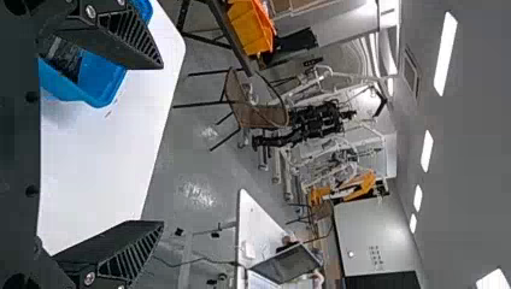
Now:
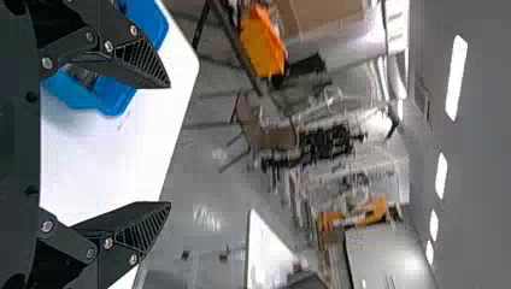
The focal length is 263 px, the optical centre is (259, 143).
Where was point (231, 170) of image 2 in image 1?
[222, 149]
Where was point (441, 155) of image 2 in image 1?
[428, 132]
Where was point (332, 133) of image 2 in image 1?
[322, 110]
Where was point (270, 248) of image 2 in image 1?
[260, 225]
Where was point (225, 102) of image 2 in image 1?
[215, 82]
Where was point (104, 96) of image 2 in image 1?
[89, 87]
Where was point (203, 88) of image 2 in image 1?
[191, 68]
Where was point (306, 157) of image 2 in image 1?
[296, 134]
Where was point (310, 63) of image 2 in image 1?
[301, 39]
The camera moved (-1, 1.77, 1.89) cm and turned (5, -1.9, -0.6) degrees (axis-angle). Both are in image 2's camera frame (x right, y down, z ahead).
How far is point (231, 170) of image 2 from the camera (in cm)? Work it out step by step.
Same point in image 1: (222, 149)
Lens distortion: small
Corrected for the turn = (222, 149) rotated by (-5, 1.9, 0.6) degrees = (230, 172)
Parallax in y = 172 - 170 = 2 px, too small to triangulate
Depth ≈ 265.4 cm
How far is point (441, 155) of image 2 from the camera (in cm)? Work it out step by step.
Same point in image 1: (428, 132)
Lens distortion: small
Corrected for the turn = (428, 132) rotated by (-5, 1.9, 0.6) degrees = (441, 157)
Parallax in y = 157 - 155 = 2 px, too small to triangulate
Depth ≈ 462.8 cm
